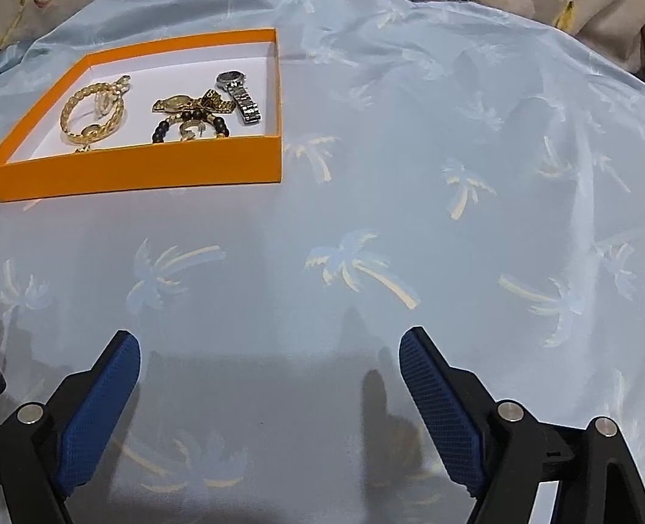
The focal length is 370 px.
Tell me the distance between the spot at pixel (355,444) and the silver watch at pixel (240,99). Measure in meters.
0.242 m.
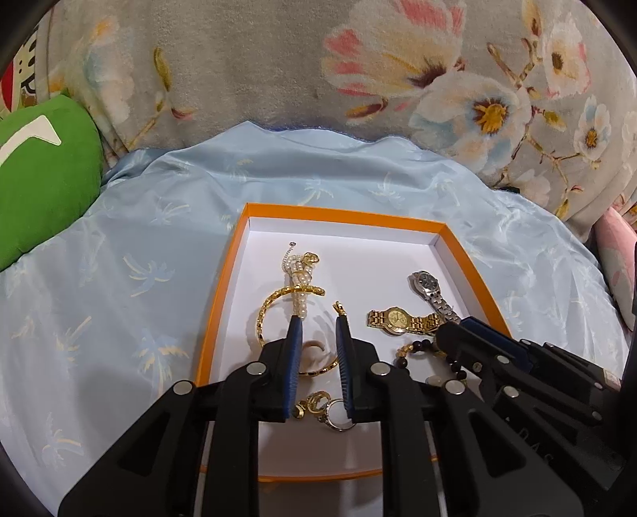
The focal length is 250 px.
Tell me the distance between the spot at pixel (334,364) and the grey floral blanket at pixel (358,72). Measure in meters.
0.320 m.
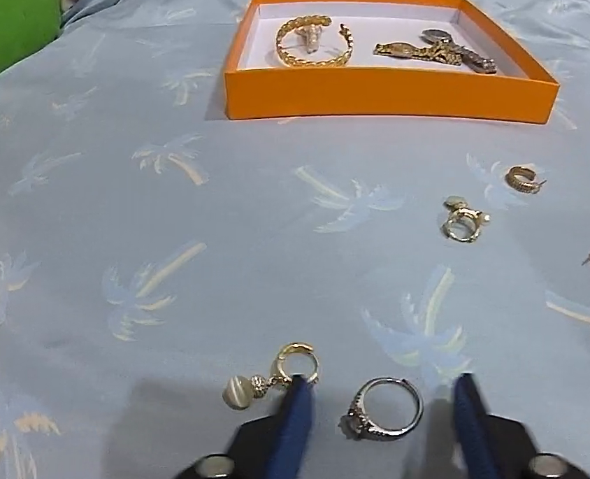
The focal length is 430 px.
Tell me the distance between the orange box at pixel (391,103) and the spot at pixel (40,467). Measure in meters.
0.247 m.
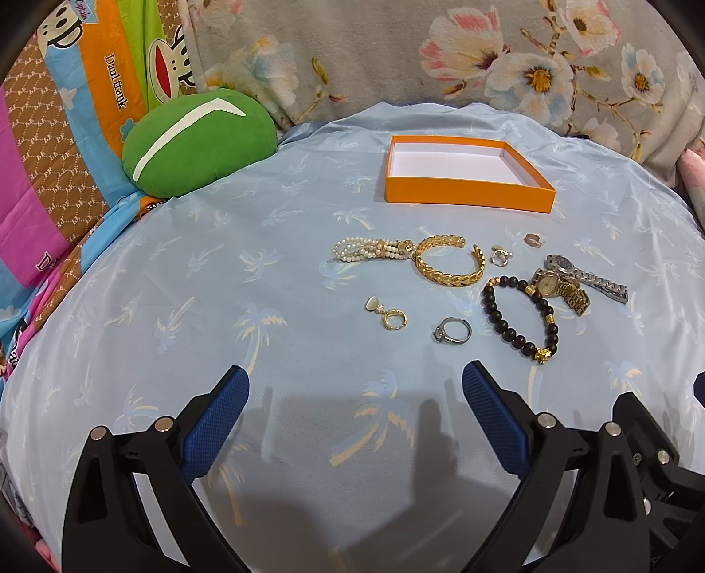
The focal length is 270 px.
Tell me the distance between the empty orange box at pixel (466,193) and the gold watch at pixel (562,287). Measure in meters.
0.152 m.
